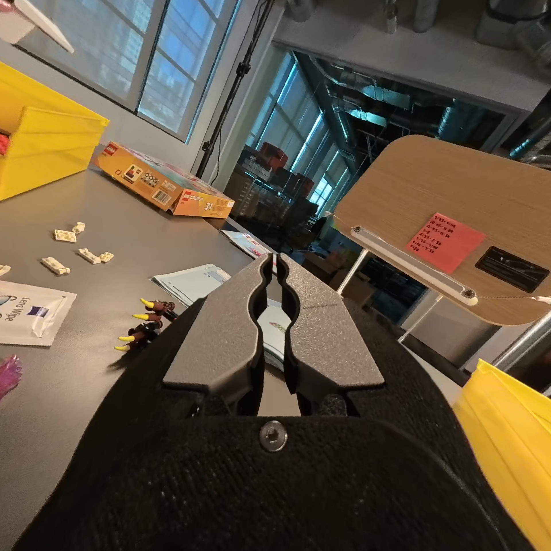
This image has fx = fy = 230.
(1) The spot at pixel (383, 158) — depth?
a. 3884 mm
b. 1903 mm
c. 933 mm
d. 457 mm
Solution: d.
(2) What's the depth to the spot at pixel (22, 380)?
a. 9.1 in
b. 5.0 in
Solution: b.
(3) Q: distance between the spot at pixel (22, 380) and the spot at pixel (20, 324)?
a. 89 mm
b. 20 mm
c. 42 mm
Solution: c.
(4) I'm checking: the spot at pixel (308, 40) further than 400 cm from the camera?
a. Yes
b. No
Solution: b.
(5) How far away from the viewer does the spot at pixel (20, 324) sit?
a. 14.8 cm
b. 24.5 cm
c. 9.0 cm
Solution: a.
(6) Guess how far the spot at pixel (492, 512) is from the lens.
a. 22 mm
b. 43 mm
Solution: b.
